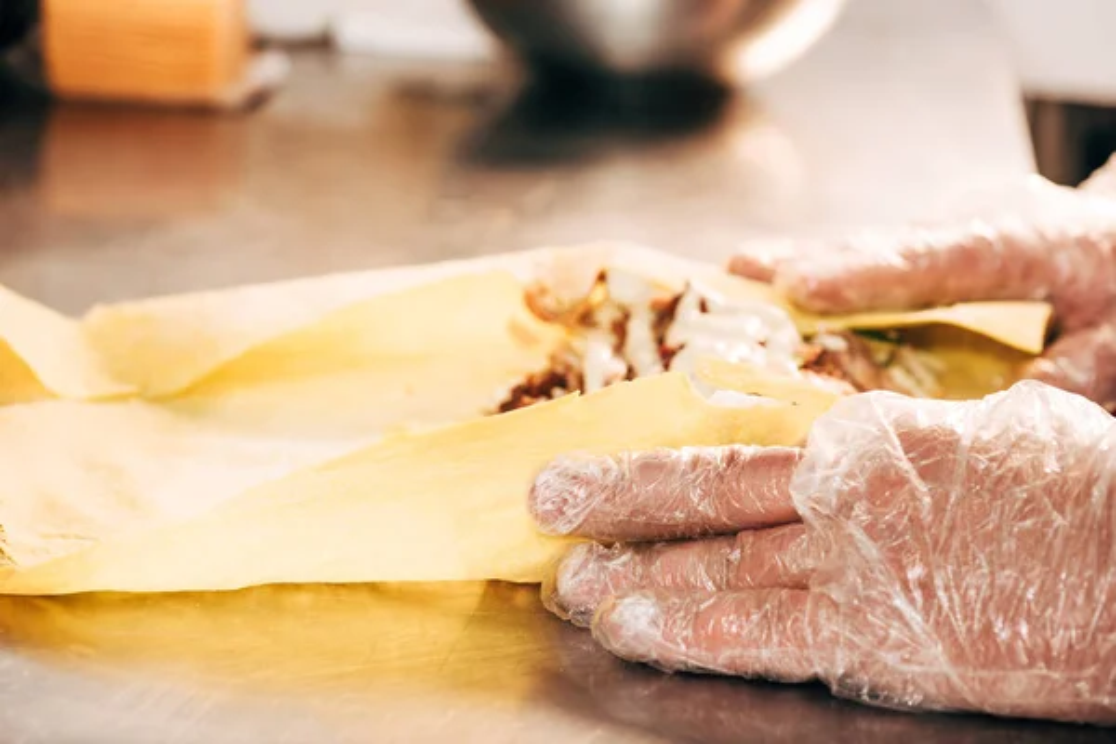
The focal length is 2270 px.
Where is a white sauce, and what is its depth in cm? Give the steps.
Pixel: (731, 333)
Opposite edges: (672, 324), (800, 343)
Span in pixels = √((800 - 672)² + (343 - 324)²) = 129 px
Actual span ≈ 3.7 cm
Distance from the camera = focal length × actual span / span in pixels = 2270 × 3.7 / 129 = 65.1 cm
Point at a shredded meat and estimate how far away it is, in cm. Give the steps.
Pixel: (601, 313)
Opposite edges: (527, 302), (921, 380)
Span in pixels = √((921 - 527)² + (380 - 302)²) = 402 px
Actual span ≈ 11.7 cm
Distance from the camera = focal length × actual span / span in pixels = 2270 × 11.7 / 402 = 66.1 cm
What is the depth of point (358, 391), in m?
0.684
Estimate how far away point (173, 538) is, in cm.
57.3
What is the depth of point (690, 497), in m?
0.557
